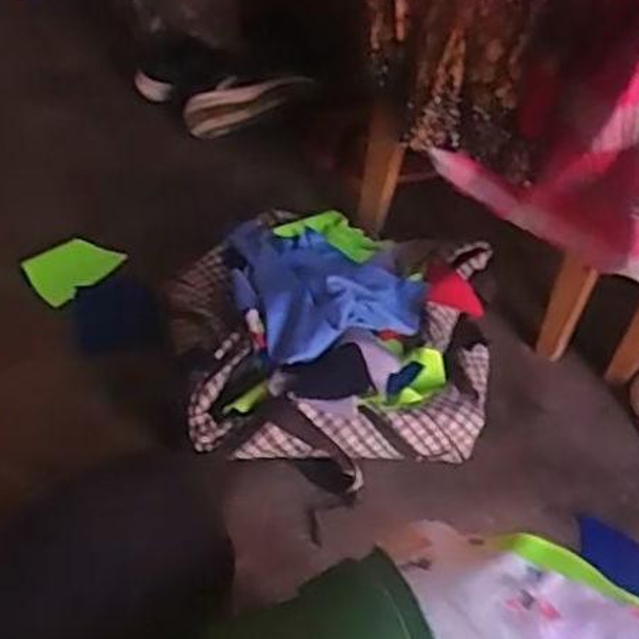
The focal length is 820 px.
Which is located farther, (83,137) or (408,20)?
(83,137)

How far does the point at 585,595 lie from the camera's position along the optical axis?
1.610ft

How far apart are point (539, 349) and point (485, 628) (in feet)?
2.639

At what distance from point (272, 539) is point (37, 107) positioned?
0.969 meters

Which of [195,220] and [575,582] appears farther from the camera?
[195,220]

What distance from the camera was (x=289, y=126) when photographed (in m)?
1.447

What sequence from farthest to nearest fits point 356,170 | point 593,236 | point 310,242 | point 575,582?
1. point 356,170
2. point 310,242
3. point 593,236
4. point 575,582

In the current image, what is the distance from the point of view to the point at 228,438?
1.015 m

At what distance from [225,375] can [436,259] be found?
1.183 feet

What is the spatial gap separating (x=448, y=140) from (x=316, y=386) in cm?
36.0

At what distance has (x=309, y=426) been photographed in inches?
40.10

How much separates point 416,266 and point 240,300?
27.8cm

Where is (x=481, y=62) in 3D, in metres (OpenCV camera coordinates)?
(0.188, -0.299, 0.963)

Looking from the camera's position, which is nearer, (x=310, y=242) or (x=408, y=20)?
(x=408, y=20)

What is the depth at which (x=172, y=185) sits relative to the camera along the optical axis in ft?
4.719

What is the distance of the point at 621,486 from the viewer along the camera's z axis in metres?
1.110

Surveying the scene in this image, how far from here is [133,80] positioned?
4.709 feet

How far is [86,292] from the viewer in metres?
1.263

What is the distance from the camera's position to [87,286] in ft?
4.114

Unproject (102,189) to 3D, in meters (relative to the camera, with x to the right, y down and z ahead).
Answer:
(-0.386, -0.230, 1.483)

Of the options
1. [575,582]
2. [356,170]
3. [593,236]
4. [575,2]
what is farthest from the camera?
[356,170]

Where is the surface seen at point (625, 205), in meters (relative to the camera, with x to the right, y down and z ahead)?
(0.339, -0.126, 0.906)

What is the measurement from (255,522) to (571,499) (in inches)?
17.10
